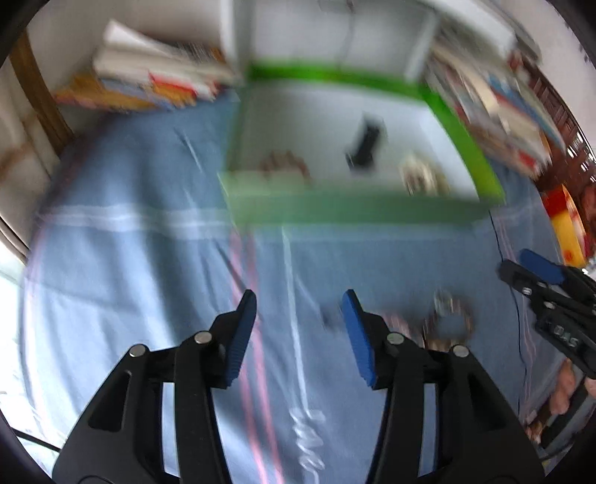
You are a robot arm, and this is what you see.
The point at x=360, y=416 or the point at x=146, y=178: which one is farther away from the camera?
Answer:
the point at x=146, y=178
Find the distance between the point at x=164, y=338 and the camera. A rough figure will do.
Answer:
about 16 cm
In terms of depth, which comes first from the camera: the point at x=406, y=239 or the point at x=205, y=409?
Answer:
the point at x=205, y=409
